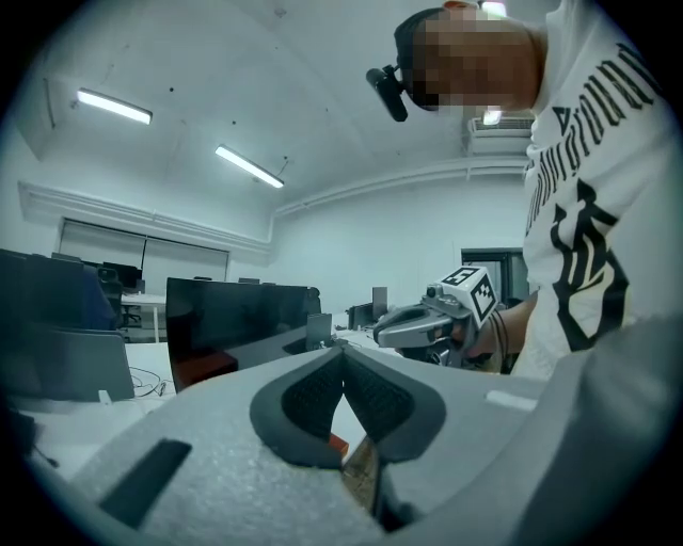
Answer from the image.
Estimate the distance between the camera and the spot at (275, 274). I need it in feet. about 12.8 feet
Find the depth of the spot at (296, 241). I need it in feet. about 12.0 feet
Please determine whether the spot at (362, 138) is closer to the camera than the spot at (316, 332). no
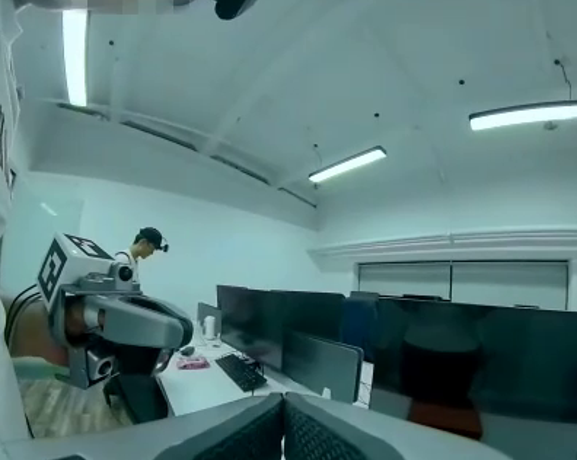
Estimate the distance between the camera and the spot at (330, 307). I need it in feet. about 3.5 feet
Find the depth of the spot at (276, 146). I need it in feet. about 12.0 feet
Please determine whether the spot at (274, 229) is closer to the camera than the spot at (373, 92). no
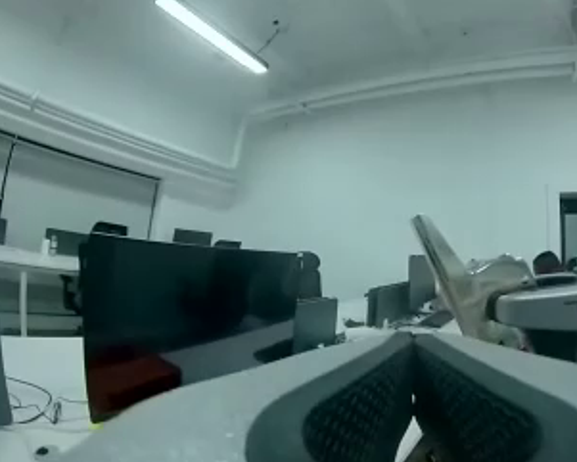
Estimate the distance between the camera and the spot at (184, 207). I need it in feet. about 13.8 feet
Find the depth of the spot at (192, 215). I need it in feet. about 14.1 feet
Please determine whether the spot at (204, 165) is closer to the camera than the spot at (390, 135). no
